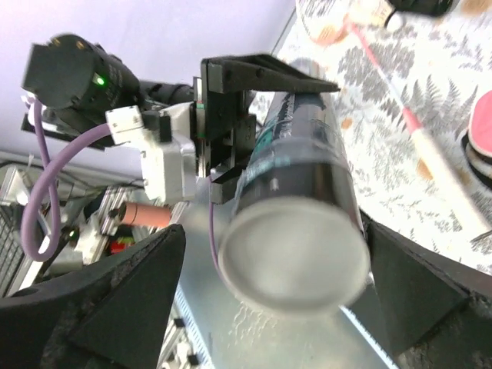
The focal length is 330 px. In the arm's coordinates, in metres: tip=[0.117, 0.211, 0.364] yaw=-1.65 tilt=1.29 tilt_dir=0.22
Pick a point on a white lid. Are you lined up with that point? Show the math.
White lid: at (294, 257)
Going straight down, the gripper lands at: (275, 229)
Error right in the picture ≈ 0.007 m
Error up in the picture ≈ -0.013 m
Picture right, in the arm's axes = (cos(yaw), sin(yaw)) = (cos(-1.65), sin(-1.65)) = (-0.079, -0.997)
Picture up, in the arm's axes = (-sin(yaw), cos(yaw)) = (0.997, -0.079)
Move = error right · picture right + error up · picture up = 0.007 · (-0.079, -0.997) + (-0.013) · (0.997, -0.079) = (-0.014, -0.006) m
Target = tip + move = (0.117, 0.211) + (-0.014, -0.006) = (0.103, 0.205) m
Length of the move = √((-0.014)² + (-0.006)²) = 0.015 m
Lined up (within 0.02 m)? 0.015 < 0.02, so yes
